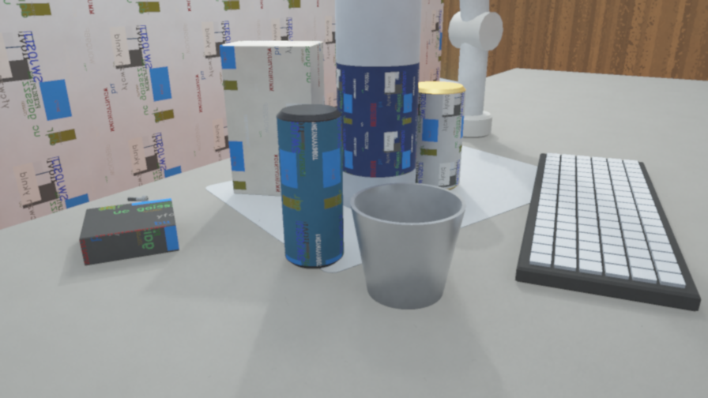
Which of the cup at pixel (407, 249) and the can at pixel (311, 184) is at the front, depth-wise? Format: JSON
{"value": "cup"}
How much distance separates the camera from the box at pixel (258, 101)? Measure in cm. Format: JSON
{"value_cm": 58.5}
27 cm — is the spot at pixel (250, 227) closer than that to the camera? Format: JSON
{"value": false}
